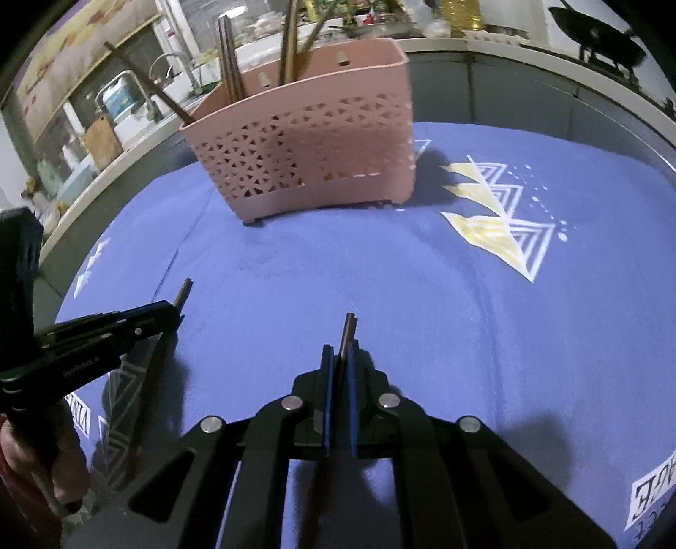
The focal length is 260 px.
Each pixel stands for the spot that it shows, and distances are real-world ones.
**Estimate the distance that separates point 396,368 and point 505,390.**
Around 5.6 centimetres, point to point.

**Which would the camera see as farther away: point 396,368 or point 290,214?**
I think point 290,214.

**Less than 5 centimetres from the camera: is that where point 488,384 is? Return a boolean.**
False

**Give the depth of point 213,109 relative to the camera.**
Its depth is about 16.7 centimetres.

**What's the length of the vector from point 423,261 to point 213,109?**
~21.4 centimetres

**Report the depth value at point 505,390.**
Roughly 9.8 centimetres.

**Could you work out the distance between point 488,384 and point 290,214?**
Looks like 18.3 centimetres.

